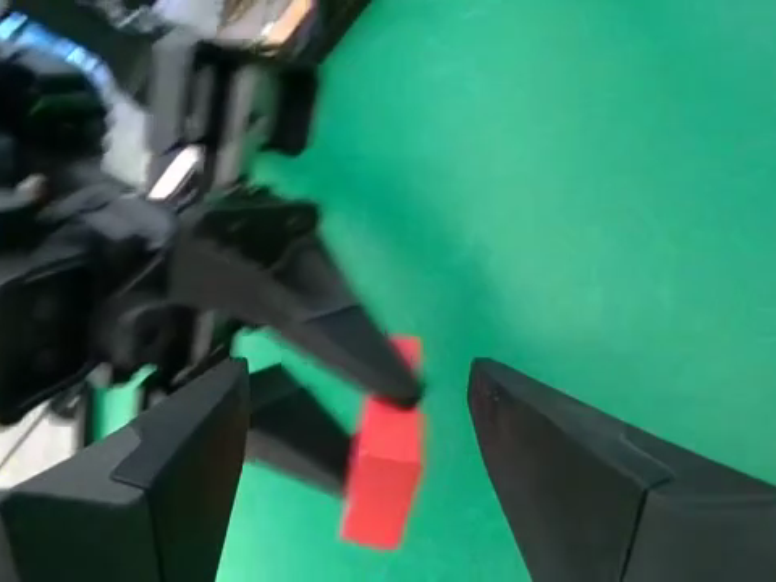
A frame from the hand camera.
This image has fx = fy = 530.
Seen from the camera, the held block lies at a depth of 135 millimeters.
To grasp the held block, the gripper must open about 18 millimeters.
The estimate for the length of the held block is 38 millimeters.
